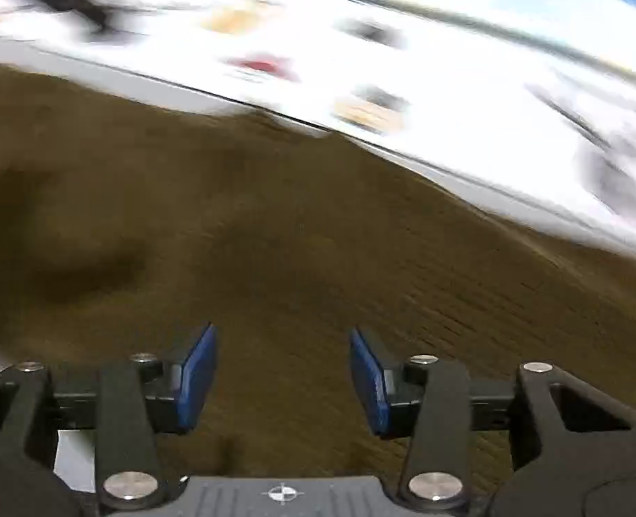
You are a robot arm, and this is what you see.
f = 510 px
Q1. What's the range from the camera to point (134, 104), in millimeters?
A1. 397 mm

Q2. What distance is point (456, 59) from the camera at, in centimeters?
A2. 53.8 cm

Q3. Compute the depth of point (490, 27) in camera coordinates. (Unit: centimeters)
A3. 60.8 cm

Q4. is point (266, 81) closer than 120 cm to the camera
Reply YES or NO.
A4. YES

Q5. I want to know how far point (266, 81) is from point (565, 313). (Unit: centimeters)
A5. 34.8 cm

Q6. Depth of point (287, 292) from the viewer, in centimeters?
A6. 28.8 cm

